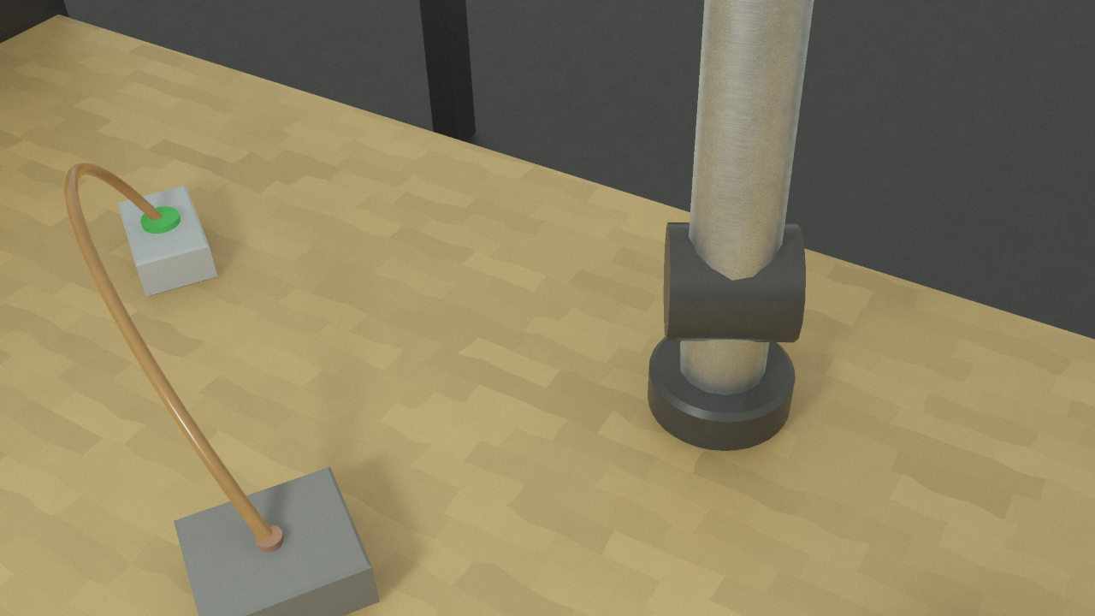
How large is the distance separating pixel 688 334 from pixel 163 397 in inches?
12.10

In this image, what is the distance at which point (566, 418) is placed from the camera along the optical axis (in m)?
0.754

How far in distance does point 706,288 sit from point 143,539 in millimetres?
376

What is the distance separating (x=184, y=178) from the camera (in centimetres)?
98.7

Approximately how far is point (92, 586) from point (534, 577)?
0.858 ft

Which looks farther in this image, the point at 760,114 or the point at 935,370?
the point at 935,370

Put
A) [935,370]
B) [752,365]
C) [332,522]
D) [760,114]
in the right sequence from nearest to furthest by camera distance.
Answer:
[760,114] < [332,522] < [752,365] < [935,370]

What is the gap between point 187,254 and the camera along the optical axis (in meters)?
0.854

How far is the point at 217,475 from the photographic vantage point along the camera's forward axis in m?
0.624

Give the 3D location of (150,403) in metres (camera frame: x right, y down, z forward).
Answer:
(-0.276, 0.066, 0.775)

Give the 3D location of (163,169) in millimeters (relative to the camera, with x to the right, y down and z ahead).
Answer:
(-344, -124, 999)

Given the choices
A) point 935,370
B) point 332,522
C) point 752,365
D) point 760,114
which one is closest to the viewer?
point 760,114

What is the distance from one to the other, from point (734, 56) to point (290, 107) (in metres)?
0.613

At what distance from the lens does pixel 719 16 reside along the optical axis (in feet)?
1.865

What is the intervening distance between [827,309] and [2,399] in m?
0.597

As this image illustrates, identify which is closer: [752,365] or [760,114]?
[760,114]

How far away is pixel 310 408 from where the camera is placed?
0.767 m

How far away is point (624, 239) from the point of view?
0.904 metres

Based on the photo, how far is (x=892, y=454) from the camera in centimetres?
72.2

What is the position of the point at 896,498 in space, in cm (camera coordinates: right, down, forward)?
(21.8, 11.9, 69.5)

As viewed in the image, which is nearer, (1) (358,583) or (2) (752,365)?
(1) (358,583)

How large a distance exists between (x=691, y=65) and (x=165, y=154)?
185.1 centimetres

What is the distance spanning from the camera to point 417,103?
2.573 metres
